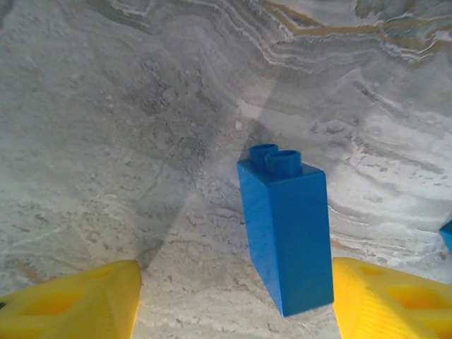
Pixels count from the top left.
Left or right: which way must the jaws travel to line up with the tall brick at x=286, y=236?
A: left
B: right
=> B
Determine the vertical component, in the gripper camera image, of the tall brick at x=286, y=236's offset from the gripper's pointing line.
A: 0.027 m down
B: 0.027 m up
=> B
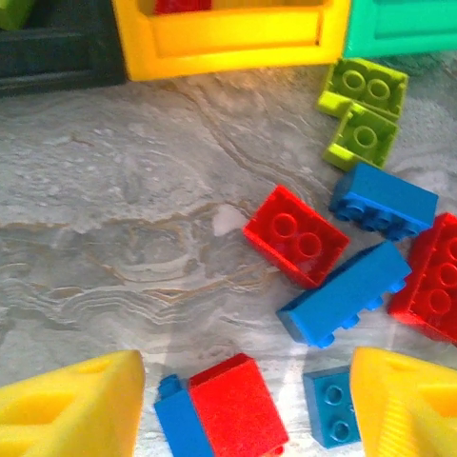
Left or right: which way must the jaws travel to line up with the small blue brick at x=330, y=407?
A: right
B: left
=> A
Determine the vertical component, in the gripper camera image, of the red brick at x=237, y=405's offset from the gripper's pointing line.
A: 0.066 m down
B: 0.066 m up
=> A
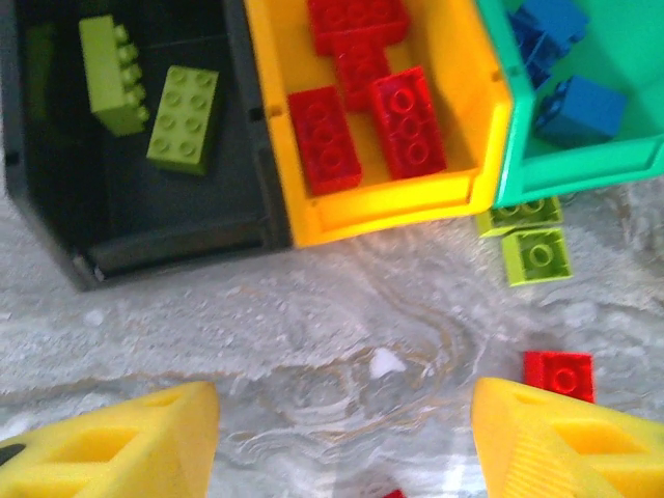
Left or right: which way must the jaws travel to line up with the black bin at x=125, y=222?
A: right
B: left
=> B
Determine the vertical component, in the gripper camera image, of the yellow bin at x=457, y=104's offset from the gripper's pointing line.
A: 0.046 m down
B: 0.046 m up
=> B
